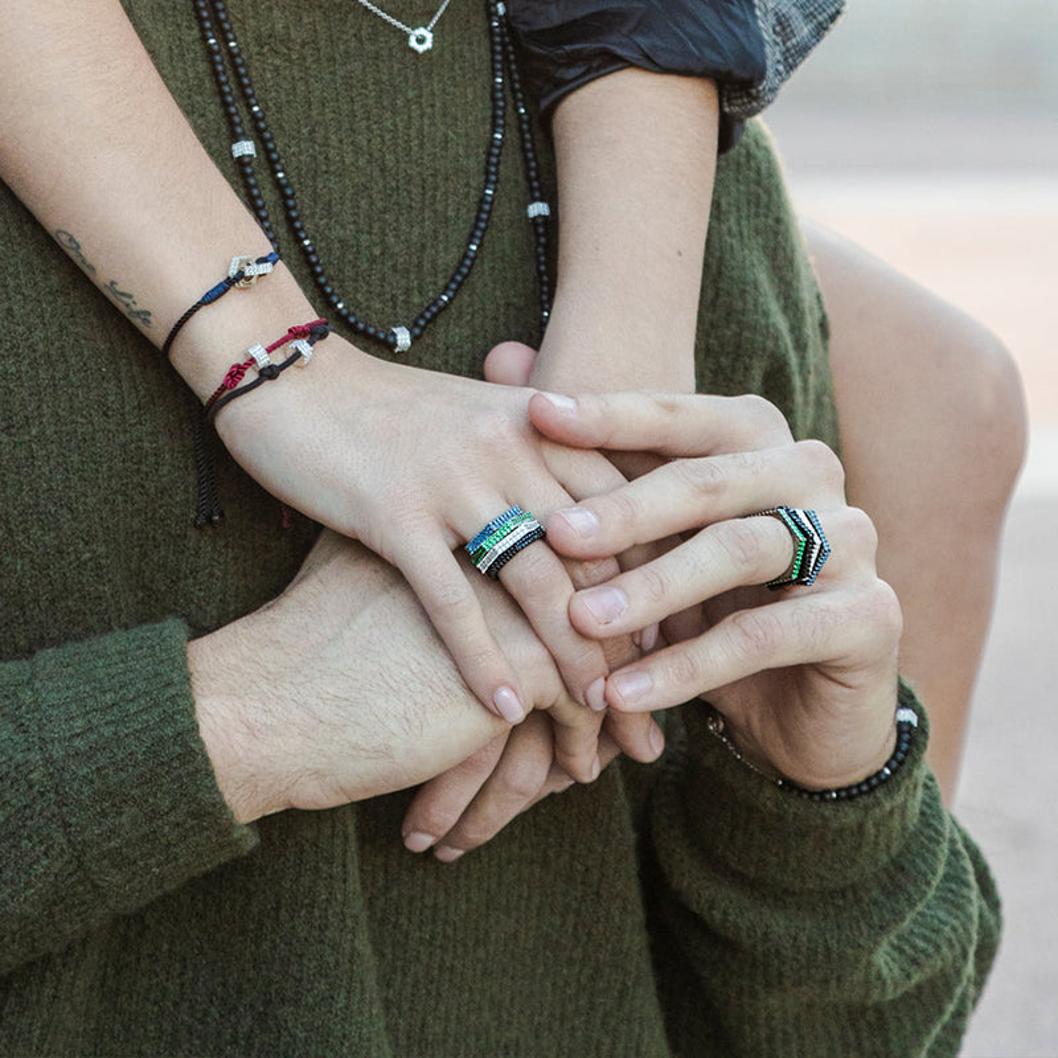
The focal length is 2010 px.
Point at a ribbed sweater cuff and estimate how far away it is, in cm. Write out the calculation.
Position in the image: (128, 765)
Opposite edges: (91, 640), (163, 892)
Size in the image = sqrt((163 - 91)^2 + (892 - 640)^2) = 262 px
True size: about 8.4 cm
Depth = focal length * true size / size in the image = 2010 * 8.4 / 262 = 64.4 cm
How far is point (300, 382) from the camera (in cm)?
68.8
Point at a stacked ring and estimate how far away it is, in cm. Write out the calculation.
Position in the image: (802, 545)
Opposite edges: (795, 508), (806, 586)
Size in the image = sqrt((806 - 795)^2 + (586 - 508)^2) = 79 px
True size: about 2.7 cm
Depth = focal length * true size / size in the image = 2010 * 2.7 / 79 = 68.7 cm
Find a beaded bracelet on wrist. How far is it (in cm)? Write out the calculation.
Position in the image: (839, 791)
Opposite edges: (709, 730), (905, 759)
Size in the image = sqrt((905 - 709)^2 + (759 - 730)^2) = 198 px
True size: about 7.6 cm
Depth = focal length * true size / size in the image = 2010 * 7.6 / 198 = 77.2 cm
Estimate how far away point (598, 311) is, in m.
0.738
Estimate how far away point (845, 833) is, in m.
0.756
